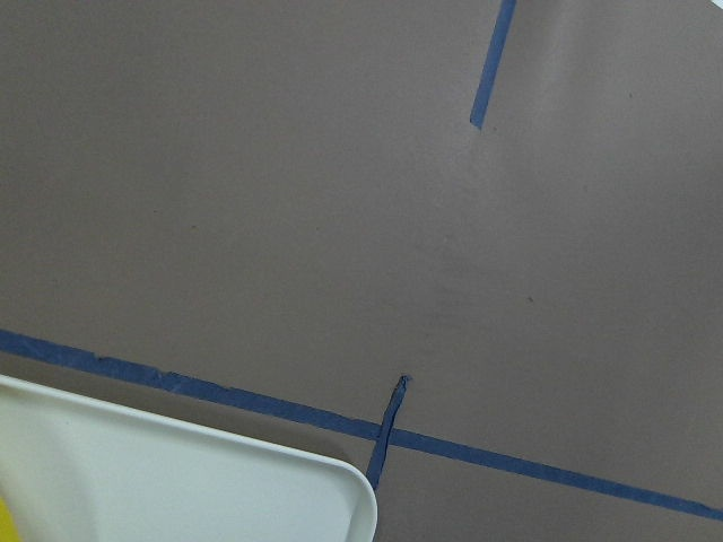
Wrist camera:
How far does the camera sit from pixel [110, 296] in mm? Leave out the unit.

265

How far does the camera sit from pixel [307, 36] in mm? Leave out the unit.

304

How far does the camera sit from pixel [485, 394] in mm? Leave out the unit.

344

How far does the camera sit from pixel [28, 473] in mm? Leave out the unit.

249

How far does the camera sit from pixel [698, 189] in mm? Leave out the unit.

420

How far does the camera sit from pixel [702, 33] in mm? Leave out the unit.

425

